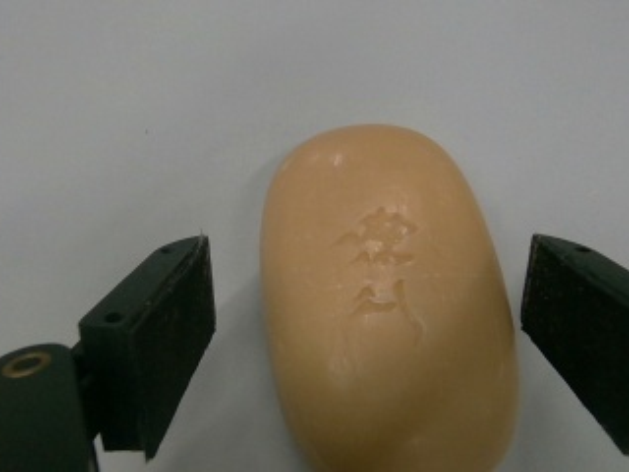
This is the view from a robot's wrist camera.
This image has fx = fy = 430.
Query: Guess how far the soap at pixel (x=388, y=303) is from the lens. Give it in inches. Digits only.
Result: 3.6
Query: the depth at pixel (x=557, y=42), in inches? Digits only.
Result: 5.7
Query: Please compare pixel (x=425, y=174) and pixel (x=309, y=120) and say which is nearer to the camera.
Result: pixel (x=425, y=174)
